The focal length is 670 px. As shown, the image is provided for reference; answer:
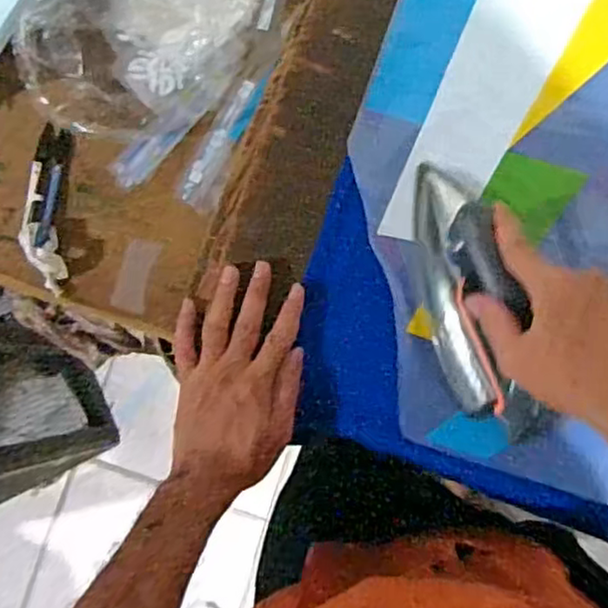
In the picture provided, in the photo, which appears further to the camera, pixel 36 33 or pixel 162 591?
pixel 36 33

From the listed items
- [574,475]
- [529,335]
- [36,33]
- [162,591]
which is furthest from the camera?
[36,33]

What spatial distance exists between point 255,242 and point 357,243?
89mm

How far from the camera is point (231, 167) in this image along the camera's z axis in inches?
24.05

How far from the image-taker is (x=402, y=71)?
0.575m

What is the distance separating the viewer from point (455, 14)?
1.888 ft

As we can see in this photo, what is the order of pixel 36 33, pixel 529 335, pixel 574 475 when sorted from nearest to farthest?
pixel 529 335
pixel 574 475
pixel 36 33

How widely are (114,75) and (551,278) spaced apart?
1.476 ft

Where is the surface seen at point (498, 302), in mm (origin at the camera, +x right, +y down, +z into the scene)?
(133, -4, 444)

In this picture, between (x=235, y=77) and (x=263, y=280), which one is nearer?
(x=263, y=280)

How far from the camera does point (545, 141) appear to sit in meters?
0.556

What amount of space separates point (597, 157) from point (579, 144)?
0.062 feet

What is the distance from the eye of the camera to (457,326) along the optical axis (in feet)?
1.744

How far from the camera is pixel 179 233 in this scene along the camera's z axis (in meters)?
0.618

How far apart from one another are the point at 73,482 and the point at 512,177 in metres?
1.153

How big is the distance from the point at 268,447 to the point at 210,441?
0.146 ft

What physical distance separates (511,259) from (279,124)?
10.07 inches

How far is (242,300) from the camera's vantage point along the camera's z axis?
0.563 m

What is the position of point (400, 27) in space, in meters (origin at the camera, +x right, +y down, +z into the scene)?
(0.090, -0.255, 0.578)

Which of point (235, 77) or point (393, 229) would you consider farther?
point (235, 77)

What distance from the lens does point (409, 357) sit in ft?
1.809

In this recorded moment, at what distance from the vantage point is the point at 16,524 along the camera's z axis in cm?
140.6

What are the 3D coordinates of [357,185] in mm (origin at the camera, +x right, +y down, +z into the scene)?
(49, -106, 569)
